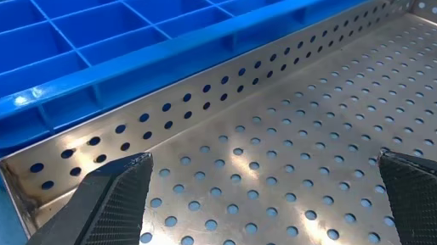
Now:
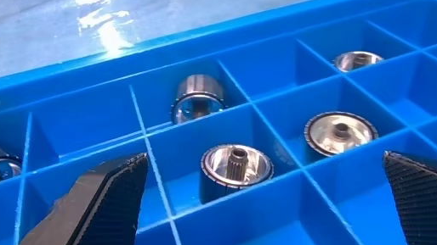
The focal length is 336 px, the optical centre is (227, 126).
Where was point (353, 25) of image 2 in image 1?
out of view
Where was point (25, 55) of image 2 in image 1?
out of view
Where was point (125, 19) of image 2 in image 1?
out of view
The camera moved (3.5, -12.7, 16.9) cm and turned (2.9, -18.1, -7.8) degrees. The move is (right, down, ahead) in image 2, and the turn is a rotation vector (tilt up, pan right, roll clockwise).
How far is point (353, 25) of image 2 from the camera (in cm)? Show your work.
In image 1: out of view, so can't triangulate
Depth by eye: about 21.9 cm
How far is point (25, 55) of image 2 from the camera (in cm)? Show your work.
In image 1: out of view, so can't triangulate
Depth by eye: about 32.6 cm
